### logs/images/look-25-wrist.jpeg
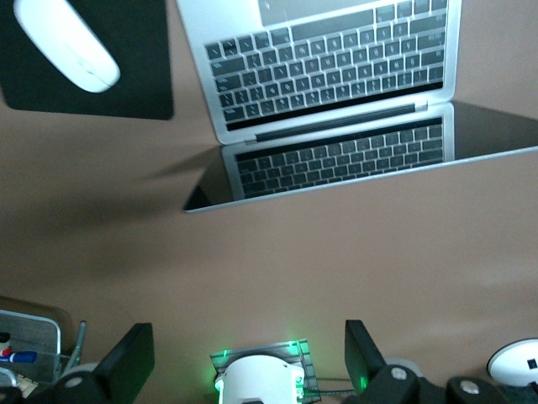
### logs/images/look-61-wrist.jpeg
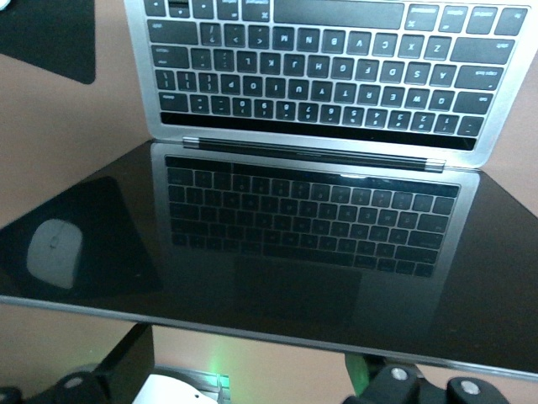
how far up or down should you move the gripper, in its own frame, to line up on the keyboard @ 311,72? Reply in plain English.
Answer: According to the wrist camera, the keyboard @ 311,72 sits relative to the claw's center line at 158 mm up.
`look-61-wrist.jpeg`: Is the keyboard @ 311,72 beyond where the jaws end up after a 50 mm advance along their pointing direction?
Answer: Yes.
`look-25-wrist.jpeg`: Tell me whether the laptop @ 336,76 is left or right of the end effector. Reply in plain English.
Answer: The side of the gripper that the laptop @ 336,76 is on is the right.
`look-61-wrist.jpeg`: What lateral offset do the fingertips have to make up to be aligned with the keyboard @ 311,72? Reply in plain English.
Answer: Seen from the wrist camera, the keyboard @ 311,72 is offset from the fingertips by 41 mm to the right.
